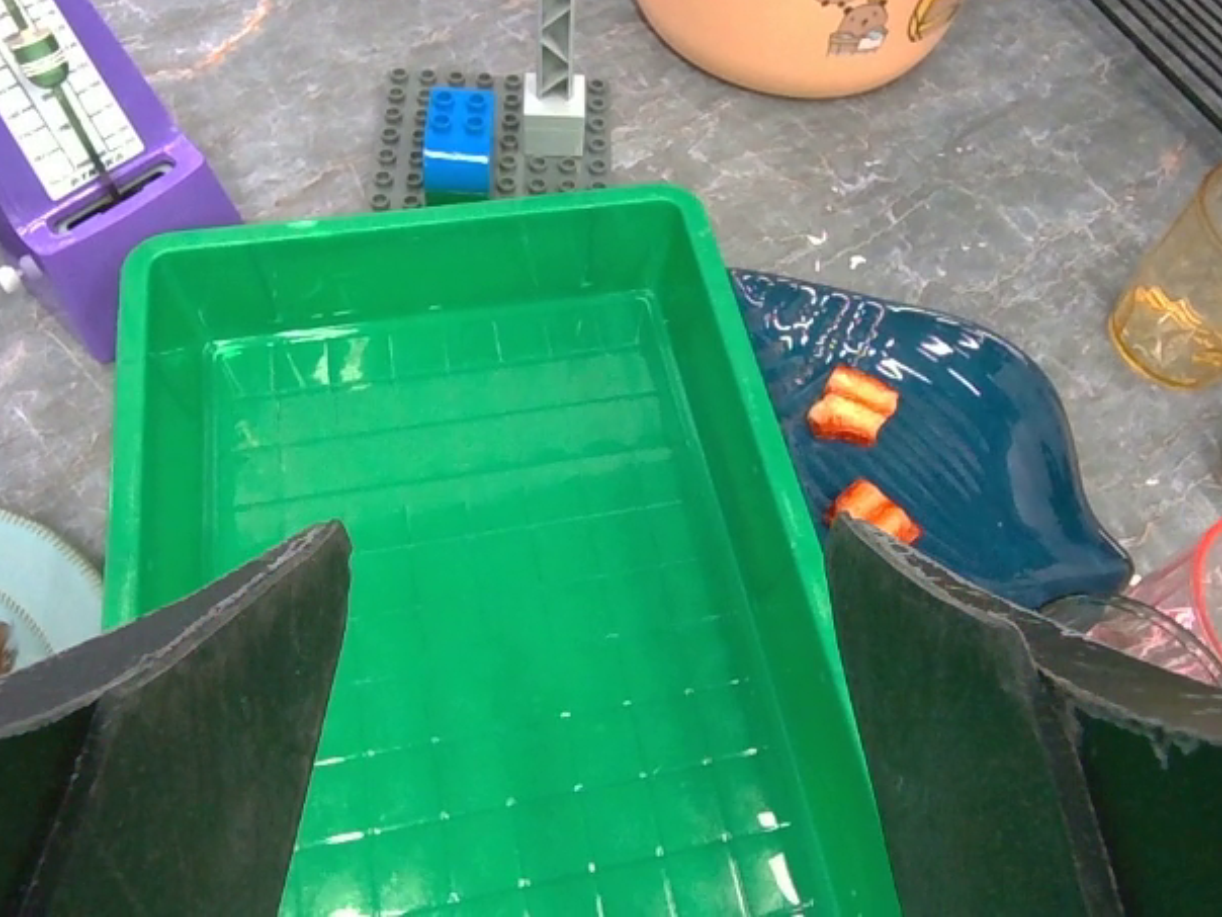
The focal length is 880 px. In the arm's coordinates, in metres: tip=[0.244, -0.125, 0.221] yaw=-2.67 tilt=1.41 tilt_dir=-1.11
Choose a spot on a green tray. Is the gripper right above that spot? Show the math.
Green tray: pixel (458, 375)
Spot straight below the gripper: (554, 767)
Error right in the image ≈ -0.049 m
Error up in the image ≈ 0.172 m
Image right, in the arm's axes = (cos(yaw), sin(yaw)) = (cos(-2.67), sin(-2.67)) = (-0.891, -0.454)
Image up, in the arm's axes = (-sin(yaw), cos(yaw)) = (0.454, -0.891)
Move = error right * image right + error up * image up = -0.049 * (-0.891, -0.454) + 0.172 * (0.454, -0.891) = (0.122, -0.131) m
New position = tip + move = (0.244, -0.125) + (0.122, -0.131) = (0.366, -0.256) m
Length of the move = sqrt(0.122^2 + (-0.131)^2) = 0.179 m
Lined up (within 0.02 m)? 0.179 >= 0.02, so no
